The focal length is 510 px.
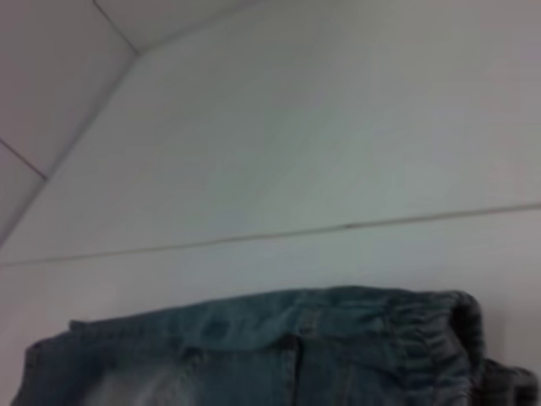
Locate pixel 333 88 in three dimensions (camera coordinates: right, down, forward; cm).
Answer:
(7.0, -14.1, 62.2)

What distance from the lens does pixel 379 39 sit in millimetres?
635

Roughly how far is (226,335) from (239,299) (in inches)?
1.38

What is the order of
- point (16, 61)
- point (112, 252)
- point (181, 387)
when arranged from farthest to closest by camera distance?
point (16, 61)
point (112, 252)
point (181, 387)

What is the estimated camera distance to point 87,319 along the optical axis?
0.604 m

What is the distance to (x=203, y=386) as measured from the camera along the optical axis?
0.432 metres

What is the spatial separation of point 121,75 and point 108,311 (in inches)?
27.79

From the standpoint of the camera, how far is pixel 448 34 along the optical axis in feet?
1.835

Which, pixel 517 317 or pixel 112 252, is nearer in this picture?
pixel 517 317

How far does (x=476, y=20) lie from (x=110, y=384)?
526 millimetres

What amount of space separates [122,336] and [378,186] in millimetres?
295

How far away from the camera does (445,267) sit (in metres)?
0.378

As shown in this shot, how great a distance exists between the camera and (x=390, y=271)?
40.3 centimetres

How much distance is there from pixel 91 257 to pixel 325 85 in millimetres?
384

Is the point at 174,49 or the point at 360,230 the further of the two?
the point at 174,49

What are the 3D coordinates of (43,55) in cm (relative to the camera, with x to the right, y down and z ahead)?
(-45.2, -28.9, 100.5)

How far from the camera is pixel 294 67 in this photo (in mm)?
717

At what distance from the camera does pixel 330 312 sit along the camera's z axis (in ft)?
1.235

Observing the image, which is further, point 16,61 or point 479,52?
point 16,61

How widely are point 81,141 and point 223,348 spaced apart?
2.370ft

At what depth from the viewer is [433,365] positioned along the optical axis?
30.5cm

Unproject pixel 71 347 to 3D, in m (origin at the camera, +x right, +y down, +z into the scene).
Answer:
(-0.217, 0.152, 0.548)

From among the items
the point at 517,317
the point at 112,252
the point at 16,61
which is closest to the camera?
the point at 517,317
